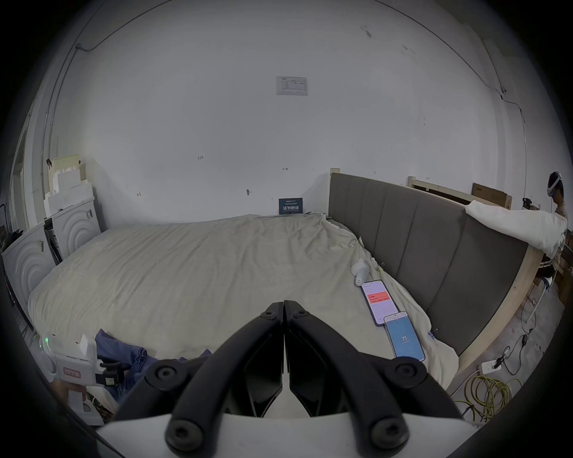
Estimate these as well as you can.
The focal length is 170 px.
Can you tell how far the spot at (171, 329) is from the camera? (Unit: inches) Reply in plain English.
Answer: From where the picture was taken, the spot at (171, 329) is about 13in away.
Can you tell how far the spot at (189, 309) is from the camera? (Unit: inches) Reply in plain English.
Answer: From where the picture was taken, the spot at (189, 309) is about 16in away.
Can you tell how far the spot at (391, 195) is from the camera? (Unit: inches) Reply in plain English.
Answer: From where the picture was taken, the spot at (391, 195) is about 19in away.
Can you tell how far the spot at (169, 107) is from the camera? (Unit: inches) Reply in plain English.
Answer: From where the picture was taken, the spot at (169, 107) is about 33in away.
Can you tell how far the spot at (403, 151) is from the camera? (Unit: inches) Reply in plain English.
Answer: From where the picture was taken, the spot at (403, 151) is about 46in away.
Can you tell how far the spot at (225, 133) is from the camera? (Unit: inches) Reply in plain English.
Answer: From where the picture was taken, the spot at (225, 133) is about 40in away.
